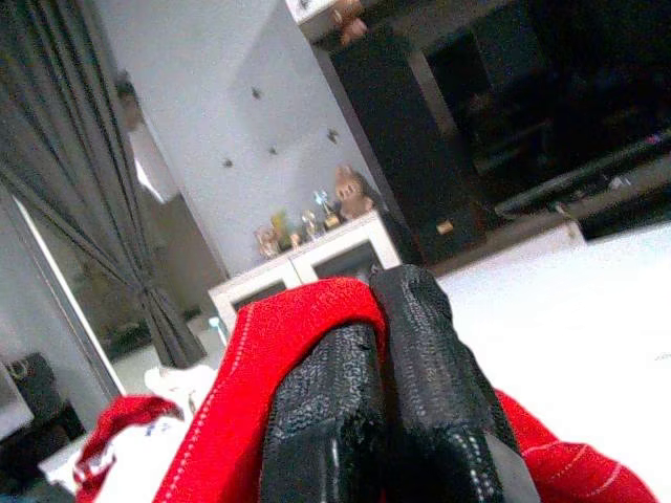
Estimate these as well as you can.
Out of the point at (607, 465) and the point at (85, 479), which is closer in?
the point at (607, 465)
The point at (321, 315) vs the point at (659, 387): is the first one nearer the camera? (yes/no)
yes
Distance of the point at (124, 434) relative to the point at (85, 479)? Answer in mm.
76 mm
